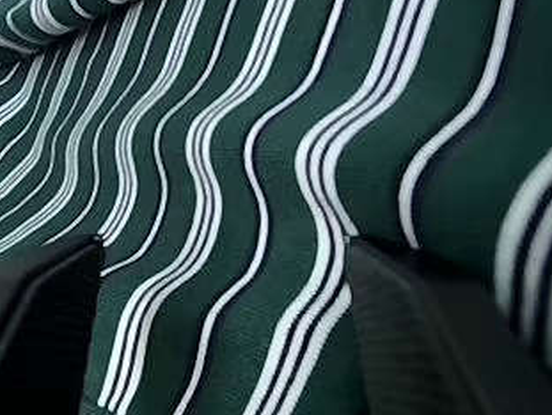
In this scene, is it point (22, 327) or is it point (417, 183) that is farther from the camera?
point (417, 183)

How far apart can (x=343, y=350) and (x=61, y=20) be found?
0.201 metres

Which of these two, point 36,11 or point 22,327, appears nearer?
point 22,327

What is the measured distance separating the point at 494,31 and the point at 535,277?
4.7 cm

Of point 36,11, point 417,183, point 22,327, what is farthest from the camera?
point 36,11

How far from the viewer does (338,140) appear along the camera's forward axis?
117 millimetres

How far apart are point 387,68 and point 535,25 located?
27 millimetres

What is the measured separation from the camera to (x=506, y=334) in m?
0.069

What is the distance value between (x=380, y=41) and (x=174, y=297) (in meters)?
0.077

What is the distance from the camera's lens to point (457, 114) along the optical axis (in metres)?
0.106

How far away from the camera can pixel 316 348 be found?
0.106m

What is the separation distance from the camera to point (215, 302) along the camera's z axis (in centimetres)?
12.5

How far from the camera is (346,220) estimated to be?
0.350ft

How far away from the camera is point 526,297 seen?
9.0 centimetres

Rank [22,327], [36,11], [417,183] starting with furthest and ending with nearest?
[36,11]
[417,183]
[22,327]

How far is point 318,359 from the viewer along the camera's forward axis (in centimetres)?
10.5

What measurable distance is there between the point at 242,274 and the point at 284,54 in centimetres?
5.9

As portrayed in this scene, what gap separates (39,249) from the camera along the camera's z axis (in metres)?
0.082

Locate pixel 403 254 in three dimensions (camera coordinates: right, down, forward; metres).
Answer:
(0.020, 0.007, 0.089)

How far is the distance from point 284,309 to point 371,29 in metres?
0.065

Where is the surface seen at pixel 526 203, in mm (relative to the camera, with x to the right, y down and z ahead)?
(40, -1, 94)

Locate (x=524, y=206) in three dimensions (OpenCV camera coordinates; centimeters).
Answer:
(4.0, 0.0, 9.4)

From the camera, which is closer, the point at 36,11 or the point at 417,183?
the point at 417,183
